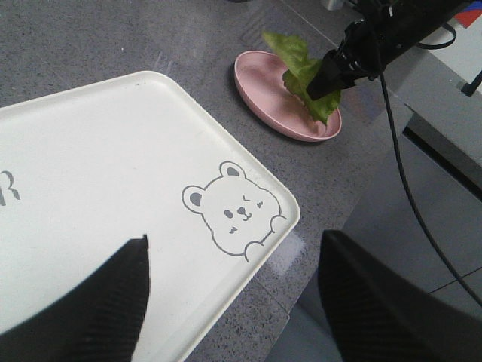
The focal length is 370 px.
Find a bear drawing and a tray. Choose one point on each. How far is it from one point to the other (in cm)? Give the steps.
Bear drawing: pixel (238, 210), depth ≈ 40.7 cm
Tray: pixel (113, 161), depth ≈ 37.5 cm
Gap across the image ≈ 13.7 cm
Depth gap = 40.7 - 37.5 = 3.2 cm
Straight-line distance = sqrt(gap across the image^2 + depth gap^2) = sqrt(13.7^2 + 3.2^2) = 14.1 cm
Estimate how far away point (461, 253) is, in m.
0.948
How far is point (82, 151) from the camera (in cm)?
36.5
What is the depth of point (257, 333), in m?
0.330
